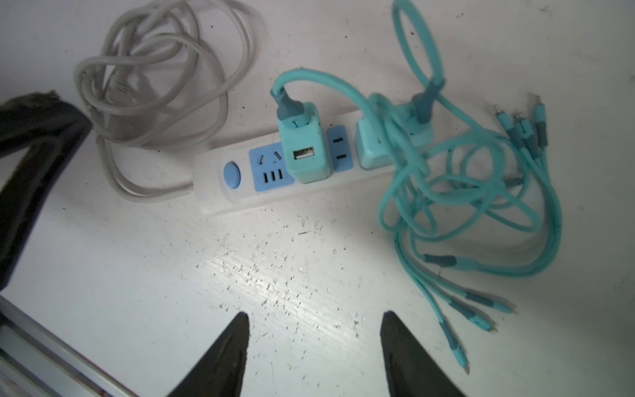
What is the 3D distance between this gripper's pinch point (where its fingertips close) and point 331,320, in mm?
118

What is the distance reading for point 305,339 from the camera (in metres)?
0.20

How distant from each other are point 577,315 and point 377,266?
158 millimetres

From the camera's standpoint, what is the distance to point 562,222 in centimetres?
18.1

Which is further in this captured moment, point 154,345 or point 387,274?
point 154,345

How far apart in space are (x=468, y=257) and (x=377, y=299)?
0.273ft

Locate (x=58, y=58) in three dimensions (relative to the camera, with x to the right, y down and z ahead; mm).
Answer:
(-288, -143, 247)

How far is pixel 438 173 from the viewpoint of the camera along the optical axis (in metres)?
0.19

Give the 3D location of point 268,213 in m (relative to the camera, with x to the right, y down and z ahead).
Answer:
(-0.045, 0.017, 0.210)

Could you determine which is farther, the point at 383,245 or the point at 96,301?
the point at 96,301

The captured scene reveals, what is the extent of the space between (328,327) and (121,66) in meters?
0.32

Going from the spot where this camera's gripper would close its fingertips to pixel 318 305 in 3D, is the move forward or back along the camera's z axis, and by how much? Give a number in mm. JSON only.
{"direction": "forward", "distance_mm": 106}

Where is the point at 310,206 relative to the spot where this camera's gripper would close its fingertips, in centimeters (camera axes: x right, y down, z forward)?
(-0.4, -4.0, 11.1)

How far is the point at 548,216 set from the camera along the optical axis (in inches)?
7.20

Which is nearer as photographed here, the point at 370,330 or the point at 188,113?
the point at 370,330

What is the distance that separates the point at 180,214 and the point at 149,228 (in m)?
0.04

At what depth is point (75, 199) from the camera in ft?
0.77

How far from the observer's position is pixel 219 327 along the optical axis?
210 millimetres

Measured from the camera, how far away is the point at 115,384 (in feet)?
0.72

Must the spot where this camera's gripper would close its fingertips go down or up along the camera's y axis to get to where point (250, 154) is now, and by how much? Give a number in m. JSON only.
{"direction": "up", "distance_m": 0.082}

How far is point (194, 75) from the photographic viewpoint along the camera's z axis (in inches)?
8.92

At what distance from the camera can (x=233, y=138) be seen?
0.22 meters

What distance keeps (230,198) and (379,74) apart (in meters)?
0.17

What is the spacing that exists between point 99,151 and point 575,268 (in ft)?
1.47

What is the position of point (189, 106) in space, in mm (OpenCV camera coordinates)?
(-128, -83, 223)
